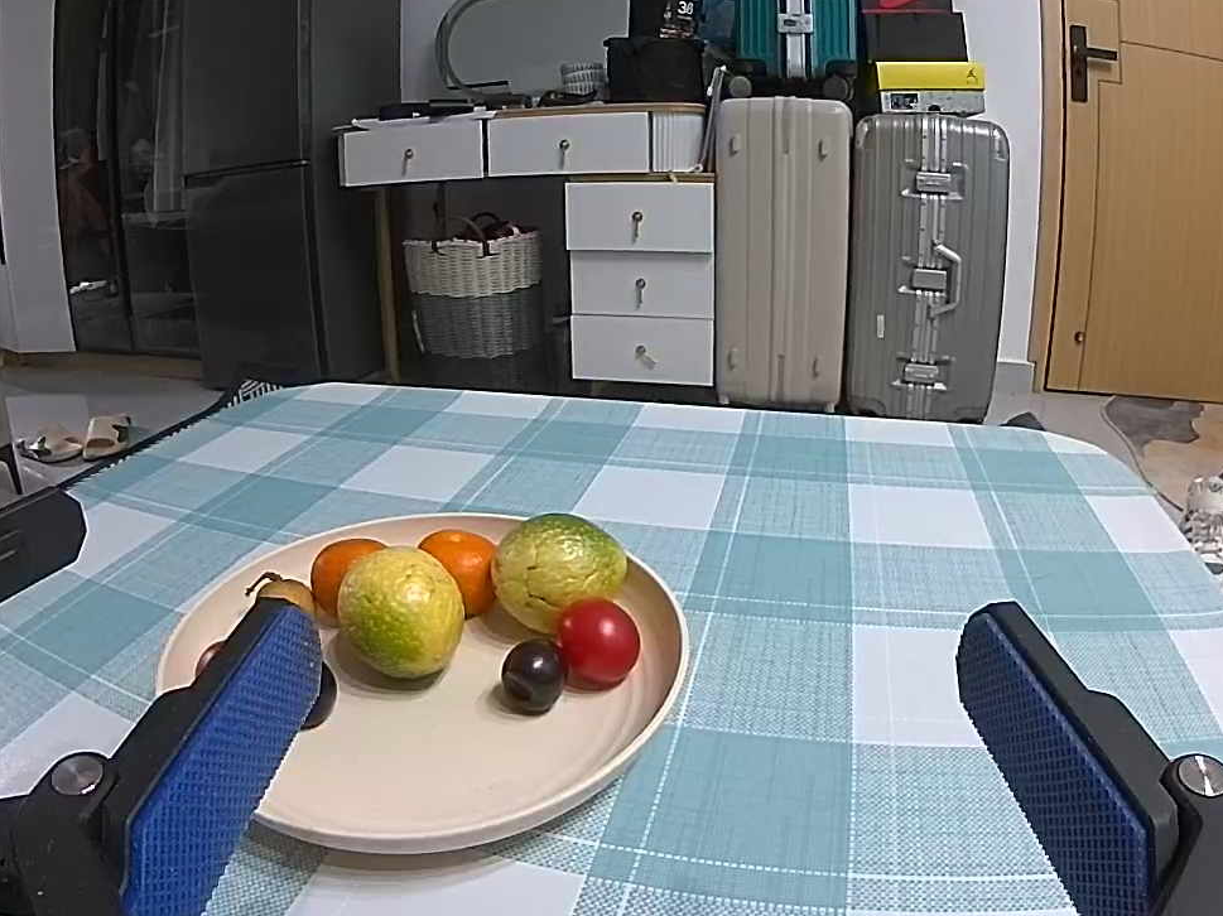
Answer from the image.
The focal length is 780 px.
On the screen, to get to the red tomato at (600,641), which vertical direction does the doorway at (1174,181) need to take?
Answer:
down
vertically in the picture, does the doorway at (1174,181) go down or up to reach the cream plate at (410,767)?
Answer:
down
Work out the camera-relative left/right, up/down and forward/back move that takes the cream plate at (410,767) to the spot where the dark round fruit at (529,676) is. Use centimeters. Use signs: + is left and up and forward.
Answer:
[-3.9, 2.8, 2.1]
If someone dragged the cream plate at (410,767) to the doorway at (1174,181), would that drag bring the object closer to the camera or farther from it?
Answer:
farther
camera-relative depth of the doorway at (1174,181) versus the red tomato at (600,641): farther or closer?
Answer:
farther
